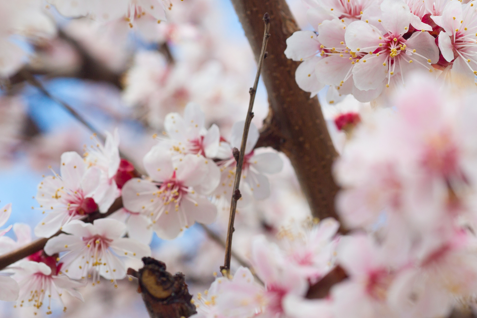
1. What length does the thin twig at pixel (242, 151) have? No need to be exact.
90 mm.
